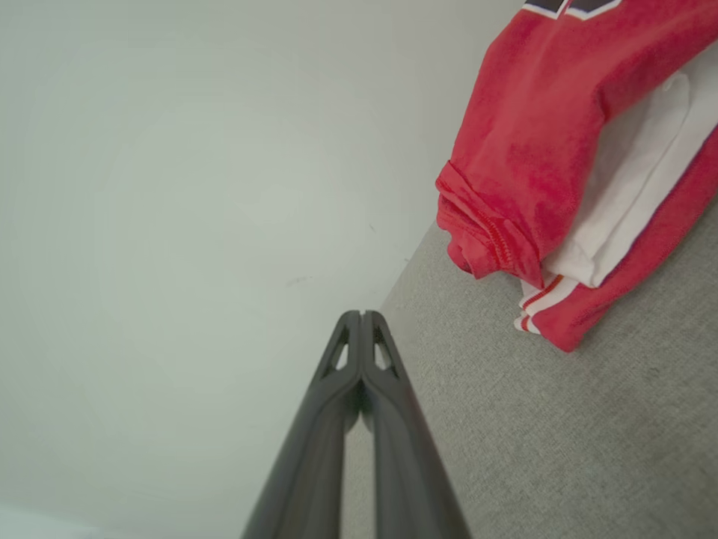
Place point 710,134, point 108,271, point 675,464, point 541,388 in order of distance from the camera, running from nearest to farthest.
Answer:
point 675,464 < point 710,134 < point 541,388 < point 108,271

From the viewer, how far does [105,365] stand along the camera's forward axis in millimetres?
793

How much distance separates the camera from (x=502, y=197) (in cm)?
20.1

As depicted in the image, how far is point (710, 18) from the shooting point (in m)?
0.139

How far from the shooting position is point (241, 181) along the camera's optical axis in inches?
25.63

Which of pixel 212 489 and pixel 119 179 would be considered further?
pixel 212 489

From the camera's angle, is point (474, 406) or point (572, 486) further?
point (474, 406)

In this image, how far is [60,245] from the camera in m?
0.688

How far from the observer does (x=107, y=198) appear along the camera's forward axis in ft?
2.162

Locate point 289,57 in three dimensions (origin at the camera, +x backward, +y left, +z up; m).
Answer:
(-0.580, 0.106, 0.319)

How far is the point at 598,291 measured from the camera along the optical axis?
16.1cm

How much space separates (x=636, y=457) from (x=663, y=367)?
0.037 meters

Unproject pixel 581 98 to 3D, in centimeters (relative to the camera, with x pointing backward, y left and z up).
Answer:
(-15.0, -8.9, 6.9)

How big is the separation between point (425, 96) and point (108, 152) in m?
0.530

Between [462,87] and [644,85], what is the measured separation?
1.640ft

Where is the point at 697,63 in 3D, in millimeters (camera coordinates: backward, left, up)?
(-147, -137, 84)

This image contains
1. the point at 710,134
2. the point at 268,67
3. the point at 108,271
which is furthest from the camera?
the point at 108,271

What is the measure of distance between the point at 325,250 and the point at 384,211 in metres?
0.130

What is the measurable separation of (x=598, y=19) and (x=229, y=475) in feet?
3.641

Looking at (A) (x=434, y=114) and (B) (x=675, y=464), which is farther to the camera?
(A) (x=434, y=114)

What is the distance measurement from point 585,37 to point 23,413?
3.854 ft

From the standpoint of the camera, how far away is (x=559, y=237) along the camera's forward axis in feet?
0.562

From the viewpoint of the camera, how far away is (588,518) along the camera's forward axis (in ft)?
0.462
